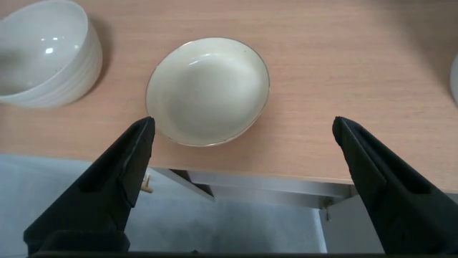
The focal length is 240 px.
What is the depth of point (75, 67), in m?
0.26
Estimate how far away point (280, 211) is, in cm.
92.5
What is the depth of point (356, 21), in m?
0.31
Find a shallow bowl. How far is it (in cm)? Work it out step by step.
Pixel: (208, 92)
Opposite edges: (146, 92), (268, 92)
Apparent size = 268 - 146 = 122 px
Real size ≈ 14.0 cm
Depth = focal length · real size / apparent size = 240 · 14.0 / 122 = 27.5 cm
